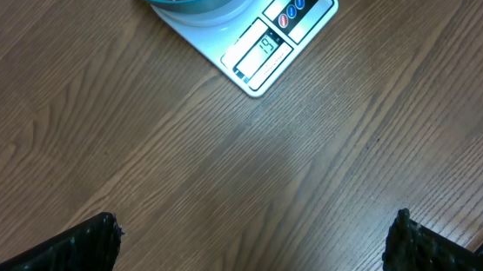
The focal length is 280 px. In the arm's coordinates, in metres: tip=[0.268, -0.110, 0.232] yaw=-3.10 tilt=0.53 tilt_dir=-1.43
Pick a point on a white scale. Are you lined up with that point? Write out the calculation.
White scale: pixel (273, 46)
Going straight down, the gripper lands at: (266, 172)
Gap right in the image ≈ 0.007 m
Gap up in the image ≈ 0.147 m
Image right, in the arm's axes = (cos(yaw), sin(yaw)) = (cos(-3.10), sin(-3.10)) = (-0.999, -0.042)
Image up, in the arm's axes = (-sin(yaw), cos(yaw)) = (0.042, -0.999)
Move = gap right × image right + gap up × image up = 0.007 × (-0.999, -0.042) + 0.147 × (0.042, -0.999) = (-0.001, -0.147) m
Goal = tip + move = (0.268, -0.110) + (-0.001, -0.147) = (0.267, -0.257) m
Length of the move = √((-0.001)² + (-0.147)²) = 0.147 m
Lined up (within 0.02 m)? 0.147 ≥ 0.02, so no
